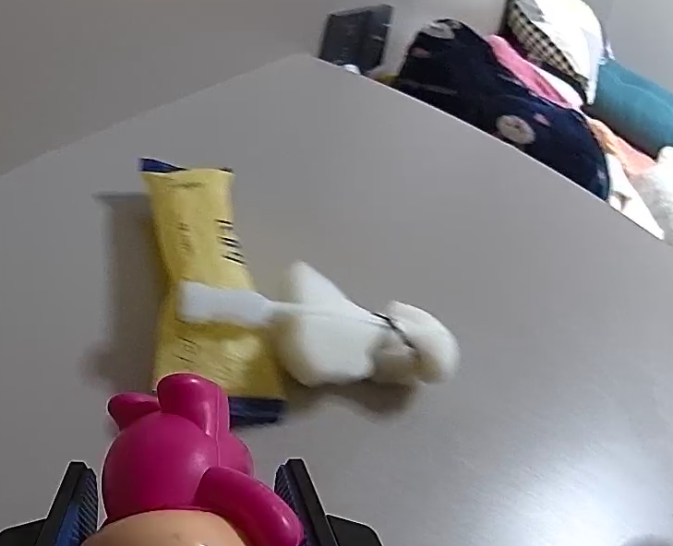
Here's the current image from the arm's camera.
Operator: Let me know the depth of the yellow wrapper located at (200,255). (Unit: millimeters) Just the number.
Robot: 221
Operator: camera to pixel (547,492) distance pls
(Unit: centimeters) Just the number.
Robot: 22
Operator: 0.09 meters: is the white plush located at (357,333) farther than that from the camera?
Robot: Yes
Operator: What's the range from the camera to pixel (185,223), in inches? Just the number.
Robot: 9
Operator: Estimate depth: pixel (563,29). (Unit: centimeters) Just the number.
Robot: 170
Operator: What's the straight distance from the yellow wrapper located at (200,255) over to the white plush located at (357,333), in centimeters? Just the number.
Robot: 7
